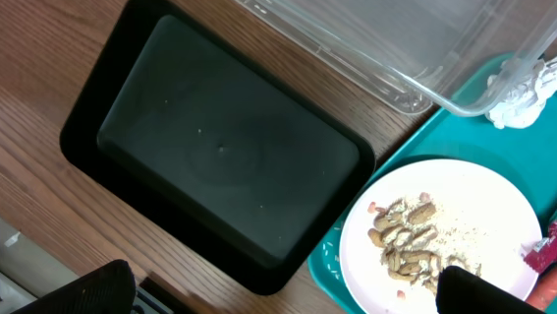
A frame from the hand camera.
Operator: From the viewpoint of this shot, is the point at (47, 280) under 84 cm away?
(a) Yes
(b) No
Robot: (a) Yes
Operator: Am I right that the point at (148, 248) is closer to the camera than the point at (420, 280), or not?
(a) No
(b) Yes
Robot: (a) No
Operator: Verify: the point at (4, 58) has smaller depth from the camera than the point at (488, 194).
(a) Yes
(b) No
Robot: (b) No
Operator: Where along the depth axis is the point at (438, 101), counting from the camera?
(a) 41.7 cm
(b) 20.9 cm
Robot: (b) 20.9 cm
Operator: In this picture, how far from the camera is the point at (336, 292)?
(a) 59.3 cm
(b) 18.5 cm
(c) 33.2 cm
(d) 10.4 cm
Robot: (c) 33.2 cm
